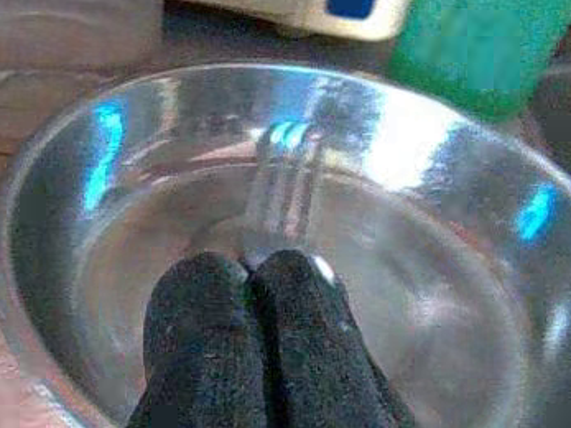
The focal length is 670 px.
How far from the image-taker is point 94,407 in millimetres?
123

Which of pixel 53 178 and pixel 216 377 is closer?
pixel 216 377

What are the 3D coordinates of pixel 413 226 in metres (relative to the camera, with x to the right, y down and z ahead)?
(0.040, 0.004, 0.217)

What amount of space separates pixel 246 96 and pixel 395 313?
0.08 meters

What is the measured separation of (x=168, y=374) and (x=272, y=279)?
2.6 cm

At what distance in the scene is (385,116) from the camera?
0.22m

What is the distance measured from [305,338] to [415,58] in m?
0.22

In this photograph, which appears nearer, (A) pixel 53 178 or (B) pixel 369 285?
(A) pixel 53 178

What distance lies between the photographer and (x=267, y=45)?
11.20 inches

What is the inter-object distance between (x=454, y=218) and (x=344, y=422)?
0.16m

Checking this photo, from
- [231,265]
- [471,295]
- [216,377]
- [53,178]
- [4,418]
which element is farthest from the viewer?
[471,295]

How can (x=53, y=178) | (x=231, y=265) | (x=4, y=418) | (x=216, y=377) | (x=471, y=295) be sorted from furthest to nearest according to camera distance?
(x=471, y=295)
(x=53, y=178)
(x=4, y=418)
(x=231, y=265)
(x=216, y=377)

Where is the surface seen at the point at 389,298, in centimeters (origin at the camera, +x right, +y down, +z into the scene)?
(3.0, 2.5, 20.0)

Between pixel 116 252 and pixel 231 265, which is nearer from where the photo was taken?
pixel 231 265

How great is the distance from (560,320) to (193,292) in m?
0.13

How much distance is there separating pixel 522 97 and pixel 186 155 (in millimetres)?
151

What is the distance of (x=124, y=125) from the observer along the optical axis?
19.6 centimetres

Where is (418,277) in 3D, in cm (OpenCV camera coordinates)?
(4.0, 2.0, 20.7)

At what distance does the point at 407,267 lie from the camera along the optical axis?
209 millimetres

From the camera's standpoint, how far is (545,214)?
0.663ft

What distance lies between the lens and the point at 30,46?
0.706 ft

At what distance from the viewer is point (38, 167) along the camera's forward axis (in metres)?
0.17

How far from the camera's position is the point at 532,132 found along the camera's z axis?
0.940ft
